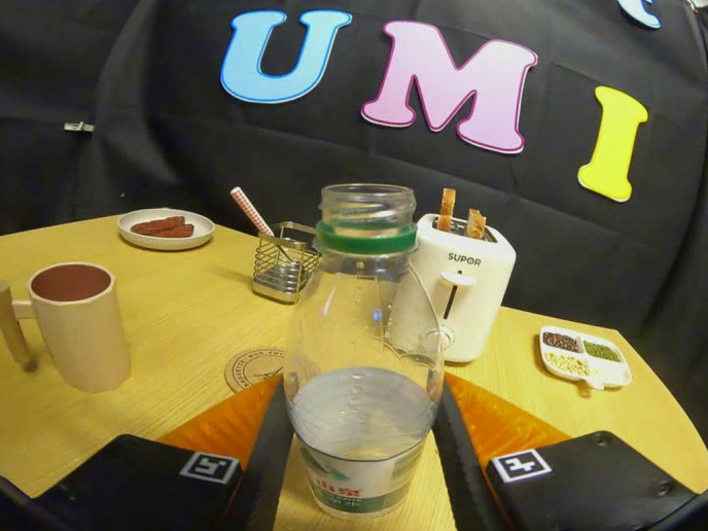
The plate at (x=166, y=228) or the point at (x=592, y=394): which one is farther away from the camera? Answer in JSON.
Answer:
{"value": "plate at (x=166, y=228)"}
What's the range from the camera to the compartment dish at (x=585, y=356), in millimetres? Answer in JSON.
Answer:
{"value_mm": 380}
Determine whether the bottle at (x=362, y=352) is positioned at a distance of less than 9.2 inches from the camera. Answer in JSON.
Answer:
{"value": true}
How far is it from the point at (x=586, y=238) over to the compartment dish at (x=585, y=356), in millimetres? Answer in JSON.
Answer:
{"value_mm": 355}
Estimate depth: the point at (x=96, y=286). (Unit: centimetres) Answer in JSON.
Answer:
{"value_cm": 23.3}
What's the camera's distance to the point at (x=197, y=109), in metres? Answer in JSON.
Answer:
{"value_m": 0.726}
